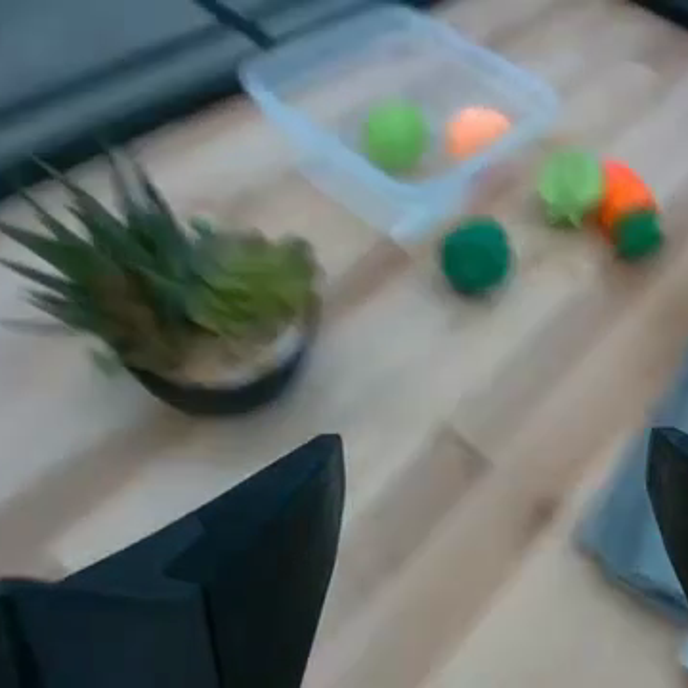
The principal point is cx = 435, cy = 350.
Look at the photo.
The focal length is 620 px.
> What is the camera-relative position of the green ball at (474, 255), in centimetres, with the axes x forward, y right, z down?
(38.5, 2.4, -5.9)
